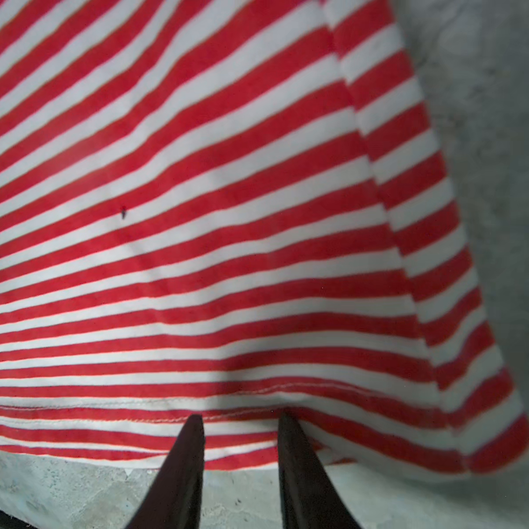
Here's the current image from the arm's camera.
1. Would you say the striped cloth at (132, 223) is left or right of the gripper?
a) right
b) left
b
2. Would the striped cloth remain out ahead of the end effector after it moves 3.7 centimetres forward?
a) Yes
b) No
b
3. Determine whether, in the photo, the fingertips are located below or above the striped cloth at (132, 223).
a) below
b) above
a
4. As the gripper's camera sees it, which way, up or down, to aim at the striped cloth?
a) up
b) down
a
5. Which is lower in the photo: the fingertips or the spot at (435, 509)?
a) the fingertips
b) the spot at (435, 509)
b
